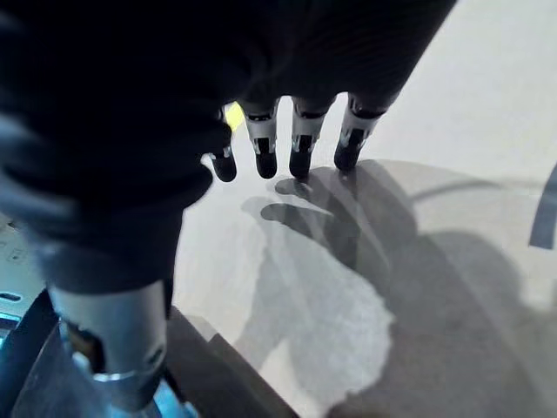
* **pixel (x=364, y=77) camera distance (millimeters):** 76
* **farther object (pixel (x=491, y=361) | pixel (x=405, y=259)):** pixel (x=405, y=259)
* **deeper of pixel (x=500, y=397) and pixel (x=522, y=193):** pixel (x=522, y=193)
